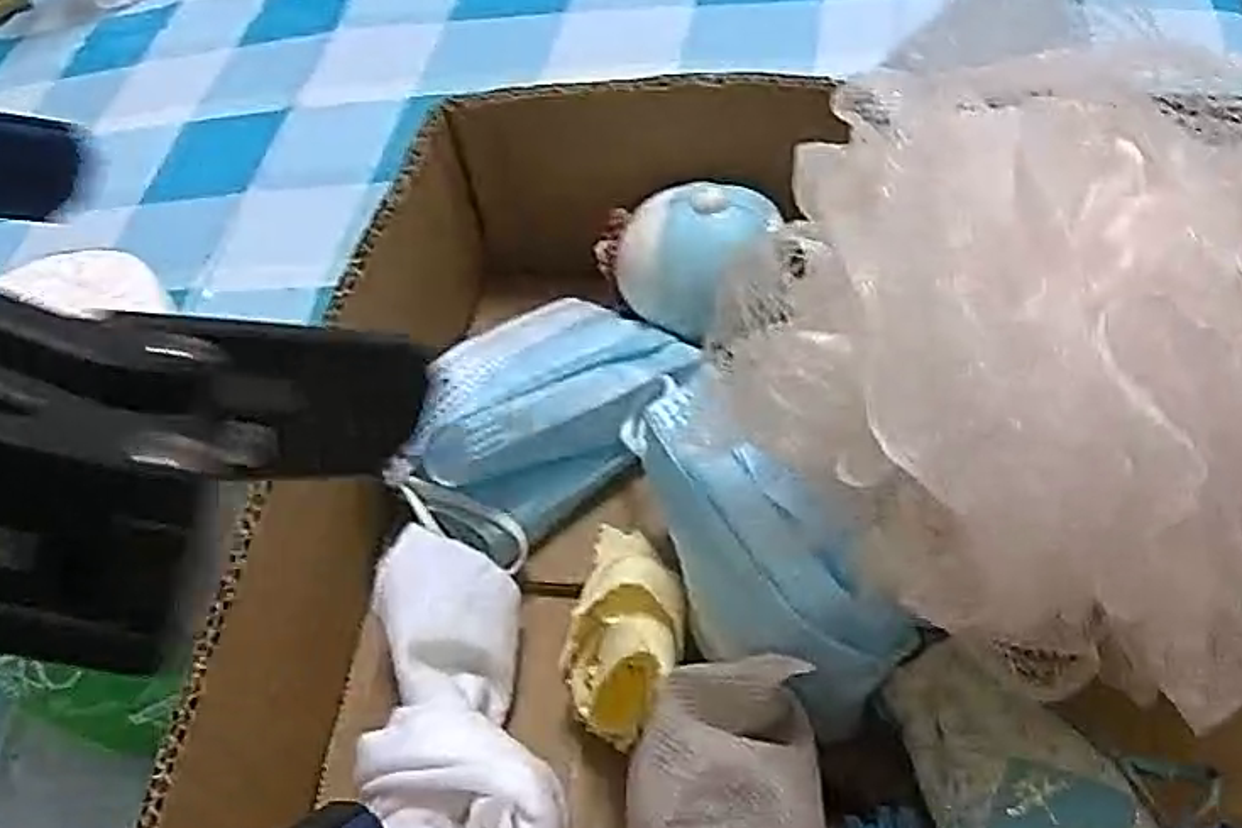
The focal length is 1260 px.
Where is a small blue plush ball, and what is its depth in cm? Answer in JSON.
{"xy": [677, 244], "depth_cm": 32.5}
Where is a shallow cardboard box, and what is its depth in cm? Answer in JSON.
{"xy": [500, 207], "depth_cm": 35.9}
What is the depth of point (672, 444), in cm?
26.4
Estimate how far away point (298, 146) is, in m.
0.456
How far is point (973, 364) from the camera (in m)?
0.187
